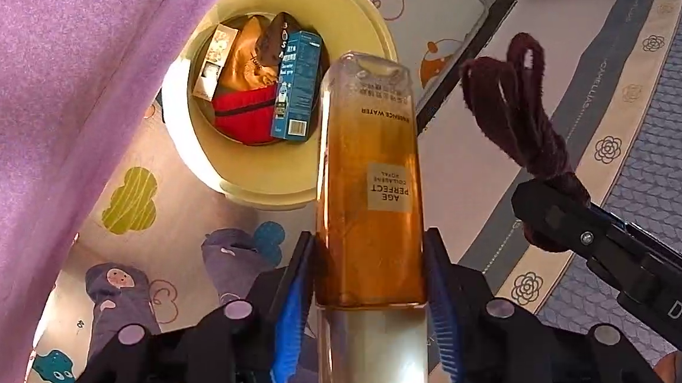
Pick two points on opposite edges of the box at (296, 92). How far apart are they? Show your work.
True size ≈ 17.7 cm
Opposite edges: (290, 139), (305, 31)
Size in pixels = √((305 − 290)² + (139 − 31)²) = 109 px
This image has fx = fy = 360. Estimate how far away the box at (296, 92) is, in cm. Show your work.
Distance = focal length × true size ÷ size in pixels = 360 × 17.7 ÷ 109 = 58.5 cm
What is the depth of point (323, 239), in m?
0.101
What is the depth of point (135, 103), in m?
0.243
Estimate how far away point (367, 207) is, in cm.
10.2
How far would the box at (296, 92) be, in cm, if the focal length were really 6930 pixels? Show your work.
Distance = focal length × true size ÷ size in pixels = 6930 × 17.7 ÷ 109 = 1125.3 cm
